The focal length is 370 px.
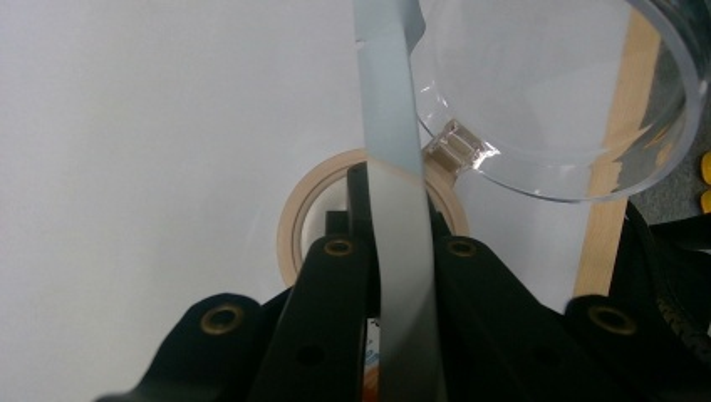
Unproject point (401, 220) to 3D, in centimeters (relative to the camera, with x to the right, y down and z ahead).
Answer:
(1.0, 0.4, 8.1)

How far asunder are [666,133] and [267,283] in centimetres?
21.3

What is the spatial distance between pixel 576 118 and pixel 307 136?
18.8 cm

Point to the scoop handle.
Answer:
(394, 168)

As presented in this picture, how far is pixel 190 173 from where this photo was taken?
244mm

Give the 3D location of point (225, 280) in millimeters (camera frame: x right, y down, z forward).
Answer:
(-85, 52, 238)

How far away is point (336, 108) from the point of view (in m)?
0.250

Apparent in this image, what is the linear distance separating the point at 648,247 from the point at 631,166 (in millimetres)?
320

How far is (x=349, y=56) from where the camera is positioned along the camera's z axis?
0.254m

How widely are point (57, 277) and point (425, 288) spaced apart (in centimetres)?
26.5

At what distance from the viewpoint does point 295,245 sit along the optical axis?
0.149m

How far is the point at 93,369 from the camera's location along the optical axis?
23.1cm

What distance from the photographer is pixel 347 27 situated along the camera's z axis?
256 mm

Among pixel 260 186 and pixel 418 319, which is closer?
pixel 418 319

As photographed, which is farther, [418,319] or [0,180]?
[0,180]

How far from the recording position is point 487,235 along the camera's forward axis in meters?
0.245

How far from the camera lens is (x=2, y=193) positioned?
24.0 centimetres

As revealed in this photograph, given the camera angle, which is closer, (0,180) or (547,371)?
(547,371)
